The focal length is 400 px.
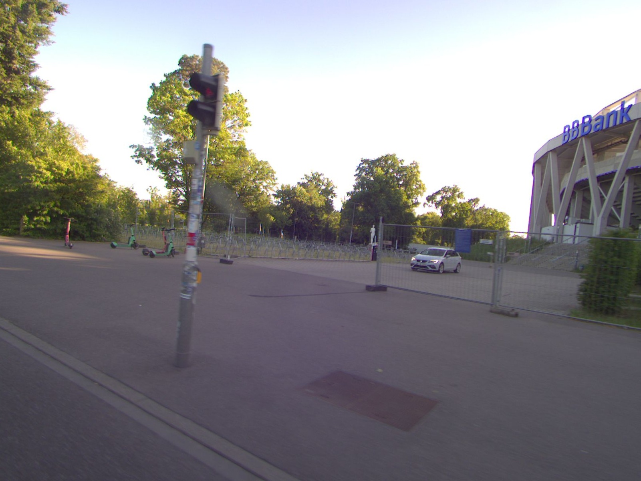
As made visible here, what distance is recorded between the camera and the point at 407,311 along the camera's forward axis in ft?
30.2

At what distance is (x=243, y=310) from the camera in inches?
302

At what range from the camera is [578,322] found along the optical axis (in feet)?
31.7

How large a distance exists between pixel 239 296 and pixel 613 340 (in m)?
7.91

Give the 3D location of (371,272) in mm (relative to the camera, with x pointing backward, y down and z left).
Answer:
(-19611, 1539, -2505)

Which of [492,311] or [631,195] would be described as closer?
[492,311]

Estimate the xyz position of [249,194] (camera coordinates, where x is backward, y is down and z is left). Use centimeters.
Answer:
(-7794, -870, 1397)

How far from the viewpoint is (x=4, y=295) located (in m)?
7.17

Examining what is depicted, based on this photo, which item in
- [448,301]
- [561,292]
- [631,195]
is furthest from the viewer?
[631,195]

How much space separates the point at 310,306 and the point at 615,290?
8524mm

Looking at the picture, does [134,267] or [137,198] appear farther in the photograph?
[137,198]

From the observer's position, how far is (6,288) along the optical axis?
7.84m

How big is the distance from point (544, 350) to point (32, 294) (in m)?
9.42

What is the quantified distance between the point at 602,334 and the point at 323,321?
613 centimetres

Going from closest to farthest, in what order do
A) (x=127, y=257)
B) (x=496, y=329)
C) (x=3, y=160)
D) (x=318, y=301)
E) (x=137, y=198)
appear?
1. (x=496, y=329)
2. (x=318, y=301)
3. (x=127, y=257)
4. (x=3, y=160)
5. (x=137, y=198)

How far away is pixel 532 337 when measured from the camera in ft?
24.7

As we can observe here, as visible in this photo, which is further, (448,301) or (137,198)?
(137,198)

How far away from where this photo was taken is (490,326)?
826 centimetres

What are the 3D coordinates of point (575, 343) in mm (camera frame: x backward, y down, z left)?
(-7367, 1852, -4747)

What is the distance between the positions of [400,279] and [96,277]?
1151 cm

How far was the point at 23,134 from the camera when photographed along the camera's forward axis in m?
21.8

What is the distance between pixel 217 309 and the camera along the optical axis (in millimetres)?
7663

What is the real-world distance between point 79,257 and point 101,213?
289 inches
